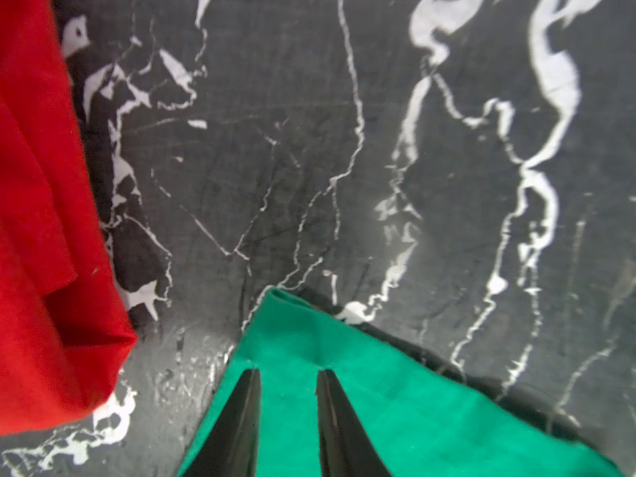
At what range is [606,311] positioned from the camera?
0.377 feet

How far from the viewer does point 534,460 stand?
12.4 cm

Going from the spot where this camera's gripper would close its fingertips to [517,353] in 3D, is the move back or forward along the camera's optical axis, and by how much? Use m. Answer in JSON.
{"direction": "forward", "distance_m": 0.019}

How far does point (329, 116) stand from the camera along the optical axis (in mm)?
89

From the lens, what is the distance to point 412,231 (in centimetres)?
10.0

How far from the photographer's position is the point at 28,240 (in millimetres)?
64

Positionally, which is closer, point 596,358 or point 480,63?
point 480,63

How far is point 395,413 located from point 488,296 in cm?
5.7

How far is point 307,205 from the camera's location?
9.3 centimetres

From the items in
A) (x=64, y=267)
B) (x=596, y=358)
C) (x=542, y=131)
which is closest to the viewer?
(x=64, y=267)

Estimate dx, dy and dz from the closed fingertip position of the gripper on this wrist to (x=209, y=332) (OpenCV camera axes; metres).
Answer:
(-0.032, -0.015, 0.002)

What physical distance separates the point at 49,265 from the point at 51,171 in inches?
1.06

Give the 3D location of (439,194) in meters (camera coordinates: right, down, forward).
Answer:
(0.042, -0.015, 0.098)

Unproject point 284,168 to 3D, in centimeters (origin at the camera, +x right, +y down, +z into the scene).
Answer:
(-1.2, -2.3, 9.0)

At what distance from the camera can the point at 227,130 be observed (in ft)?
0.280

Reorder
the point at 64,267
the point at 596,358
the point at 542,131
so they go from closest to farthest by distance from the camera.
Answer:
the point at 64,267 → the point at 542,131 → the point at 596,358

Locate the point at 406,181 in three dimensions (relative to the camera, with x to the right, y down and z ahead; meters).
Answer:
(0.030, -0.019, 0.096)

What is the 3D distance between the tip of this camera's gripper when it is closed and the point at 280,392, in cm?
1.4

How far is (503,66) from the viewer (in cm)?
9.2

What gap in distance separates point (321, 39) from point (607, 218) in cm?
11.8

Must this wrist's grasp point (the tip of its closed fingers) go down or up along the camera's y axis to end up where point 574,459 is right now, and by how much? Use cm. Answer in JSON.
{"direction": "down", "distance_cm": 3.9}

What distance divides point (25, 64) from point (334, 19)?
0.093 metres

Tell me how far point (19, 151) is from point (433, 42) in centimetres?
12.6

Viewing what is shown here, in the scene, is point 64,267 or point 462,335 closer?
point 64,267

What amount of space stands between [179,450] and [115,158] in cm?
11.0

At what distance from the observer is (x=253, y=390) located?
0.082 m
